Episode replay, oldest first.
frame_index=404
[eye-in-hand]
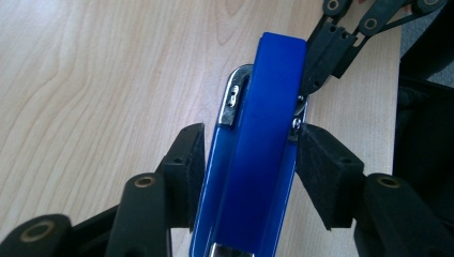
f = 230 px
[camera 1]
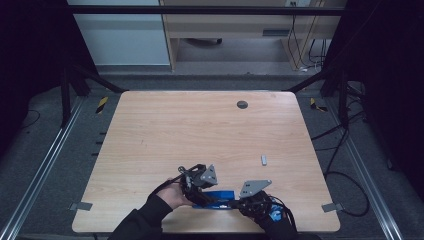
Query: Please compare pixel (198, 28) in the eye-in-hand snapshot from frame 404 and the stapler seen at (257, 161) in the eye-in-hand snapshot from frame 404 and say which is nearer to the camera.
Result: The stapler seen at (257, 161) in the eye-in-hand snapshot from frame 404
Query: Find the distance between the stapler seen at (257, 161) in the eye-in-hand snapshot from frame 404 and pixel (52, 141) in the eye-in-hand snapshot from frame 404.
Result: 14.7 cm
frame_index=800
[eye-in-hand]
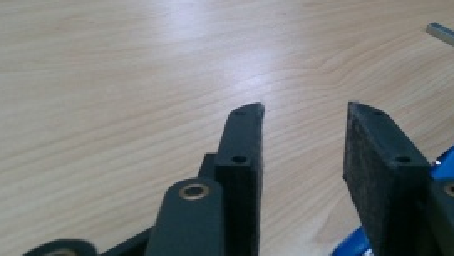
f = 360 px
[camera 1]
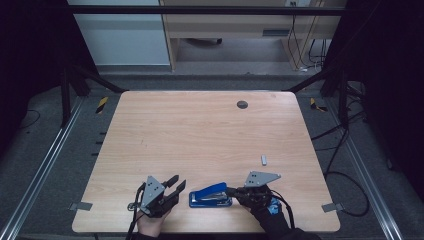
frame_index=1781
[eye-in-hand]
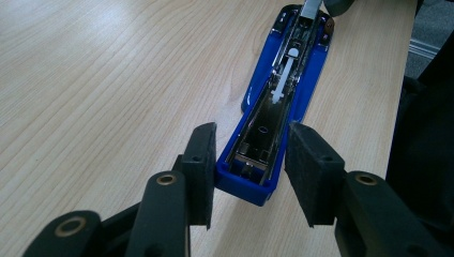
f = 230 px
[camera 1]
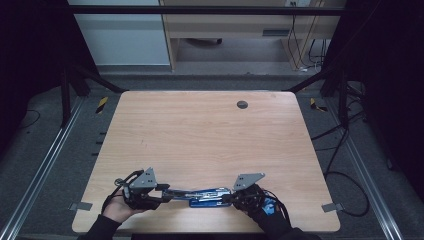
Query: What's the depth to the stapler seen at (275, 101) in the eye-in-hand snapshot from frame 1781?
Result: 14.6 cm
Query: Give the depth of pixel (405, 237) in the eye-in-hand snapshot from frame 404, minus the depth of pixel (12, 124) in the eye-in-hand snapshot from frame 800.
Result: -19.1 cm
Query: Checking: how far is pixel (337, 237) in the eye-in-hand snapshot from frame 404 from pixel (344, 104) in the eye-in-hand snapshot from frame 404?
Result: 8.9 cm
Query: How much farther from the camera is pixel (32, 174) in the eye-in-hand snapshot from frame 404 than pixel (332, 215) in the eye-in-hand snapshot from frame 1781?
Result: 8.7 cm
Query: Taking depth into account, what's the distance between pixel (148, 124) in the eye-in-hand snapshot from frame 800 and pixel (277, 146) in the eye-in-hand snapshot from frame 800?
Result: 8.3 cm
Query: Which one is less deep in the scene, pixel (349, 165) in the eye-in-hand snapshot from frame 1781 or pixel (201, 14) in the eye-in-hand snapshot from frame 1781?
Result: Pixel (349, 165) in the eye-in-hand snapshot from frame 1781
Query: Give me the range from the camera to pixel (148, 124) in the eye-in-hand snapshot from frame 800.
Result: 23.8 cm
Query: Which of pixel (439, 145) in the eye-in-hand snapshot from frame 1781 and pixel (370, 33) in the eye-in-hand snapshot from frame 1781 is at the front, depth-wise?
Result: Pixel (439, 145) in the eye-in-hand snapshot from frame 1781
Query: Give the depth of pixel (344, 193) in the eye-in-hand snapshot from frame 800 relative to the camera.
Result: 19.3 cm
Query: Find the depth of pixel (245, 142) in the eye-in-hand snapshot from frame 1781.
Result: 10.5 cm
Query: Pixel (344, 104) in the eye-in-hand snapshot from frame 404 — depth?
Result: 16.5 cm
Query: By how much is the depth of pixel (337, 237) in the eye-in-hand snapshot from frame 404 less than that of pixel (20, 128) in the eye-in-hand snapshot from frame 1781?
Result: 3.6 cm
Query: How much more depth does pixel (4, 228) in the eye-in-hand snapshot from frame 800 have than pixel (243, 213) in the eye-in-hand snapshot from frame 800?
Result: 10.5 cm
